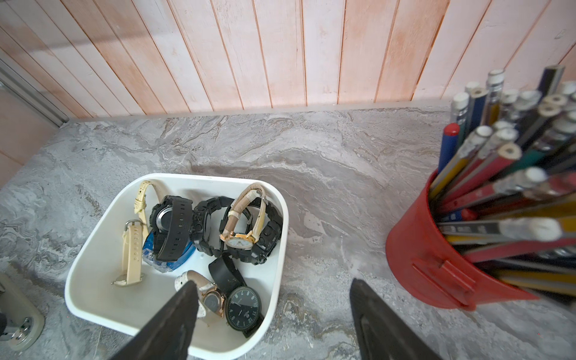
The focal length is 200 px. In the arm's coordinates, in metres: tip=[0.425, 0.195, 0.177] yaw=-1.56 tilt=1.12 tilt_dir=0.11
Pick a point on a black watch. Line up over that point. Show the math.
Black watch: at (243, 306)
Spot straight below the gripper: (306, 320)
Offset right in the image ≈ -0.068 m
Offset up in the image ≈ 0.012 m
Image right, in the arm's axes = (cos(yaw), sin(yaw)) = (cos(-1.56), sin(-1.56)) = (0.011, -1.000)
Image up, in the arm's axes = (-sin(yaw), cos(yaw)) = (1.000, 0.011)
Move = offset right · image right + offset up · image up = -0.068 · (0.011, -1.000) + 0.012 · (1.000, 0.011) = (0.011, 0.068) m
New position = tip + move = (0.425, 0.195) + (0.011, 0.068) = (0.436, 0.263) m
Length of the move = √(0.011² + 0.068²) = 0.069 m
Lined up to begin with (within 0.02 m)? 0.069 ≥ 0.02, so no
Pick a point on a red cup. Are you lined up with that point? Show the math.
Red cup: at (433, 271)
Spot straight below the gripper: (306, 320)
Offset right in the image ≈ 0.109 m
Offset up in the image ≈ 0.025 m
Image right, in the arm's axes = (cos(yaw), sin(yaw)) = (cos(-1.56), sin(-1.56)) = (0.011, -1.000)
Image up, in the arm's axes = (-sin(yaw), cos(yaw)) = (1.000, 0.011)
Move = offset right · image right + offset up · image up = 0.109 · (0.011, -1.000) + 0.025 · (1.000, 0.011) = (0.026, -0.109) m
New position = tip + move = (0.425, 0.195) + (0.026, -0.109) = (0.451, 0.086) m
Length of the move = √(0.026² + (-0.109)²) = 0.112 m
Lined up (within 0.02 m)? 0.112 ≥ 0.02, so no
